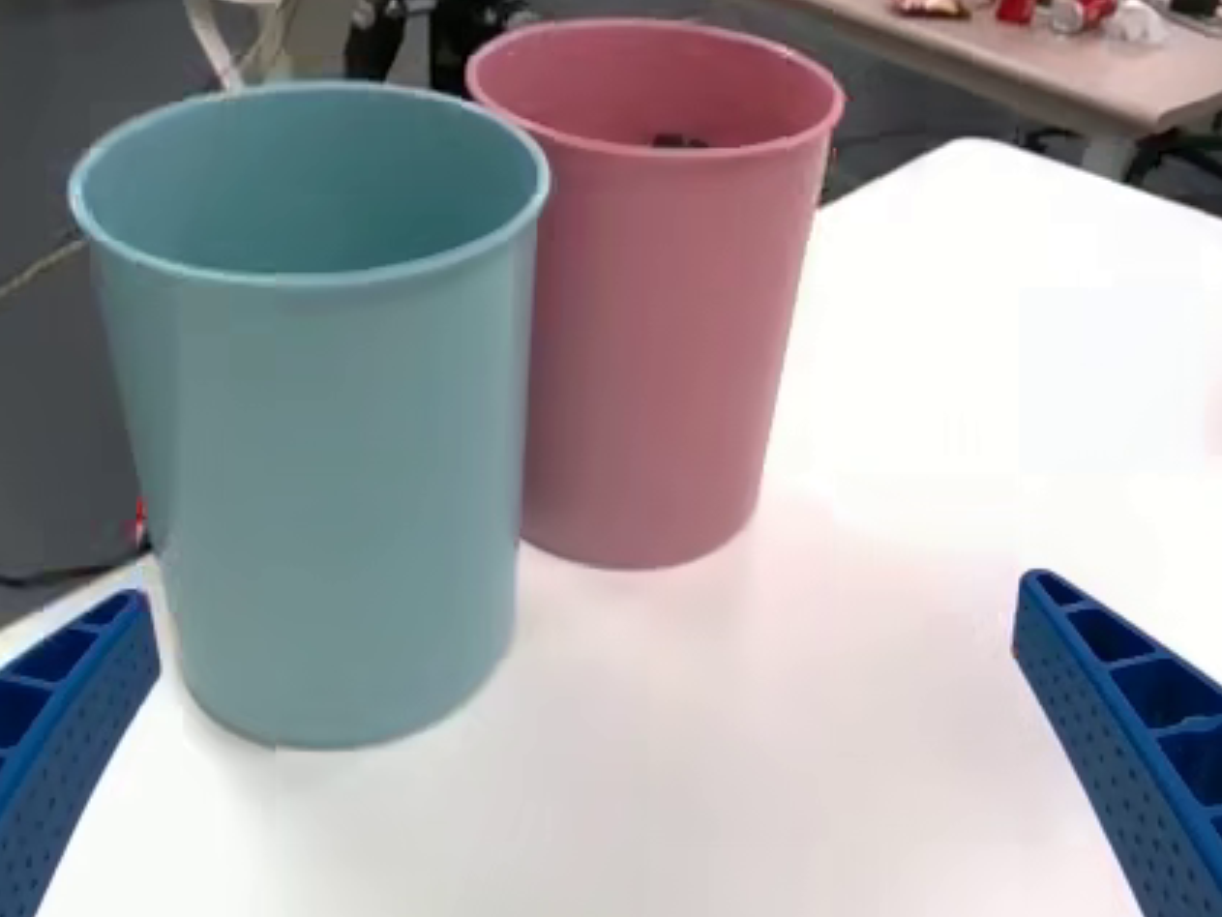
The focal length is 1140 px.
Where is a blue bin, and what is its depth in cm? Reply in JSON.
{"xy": [323, 355], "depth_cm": 34.7}
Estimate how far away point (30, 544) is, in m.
1.72
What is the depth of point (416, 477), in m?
0.39
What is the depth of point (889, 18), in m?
1.69
